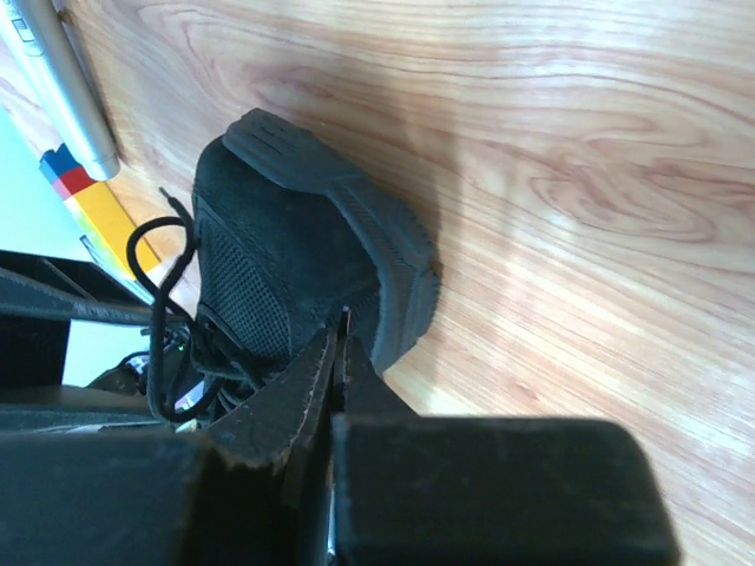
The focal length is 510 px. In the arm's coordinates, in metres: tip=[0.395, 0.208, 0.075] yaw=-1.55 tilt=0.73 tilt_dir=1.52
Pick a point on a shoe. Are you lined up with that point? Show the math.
Shoe: at (316, 247)
Going straight down, the gripper lands at: (455, 237)
Error right in the image ≈ -0.019 m
Error up in the image ≈ 0.017 m
Image right, in the arm's axes = (cos(yaw), sin(yaw)) = (cos(-1.55), sin(-1.55)) = (0.021, -1.000)
Image up, in the arm's axes = (-sin(yaw), cos(yaw)) = (1.000, 0.021)
Move = error right * image right + error up * image up = -0.019 * (0.021, -1.000) + 0.017 * (1.000, 0.021) = (0.017, 0.019) m
Target = tip + move = (0.395, 0.208) + (0.017, 0.019) = (0.412, 0.227) m
Distance to move = sqrt(0.017^2 + 0.019^2) = 0.025 m
Lined up (within 0.02 m)? 0.025 >= 0.02, so no
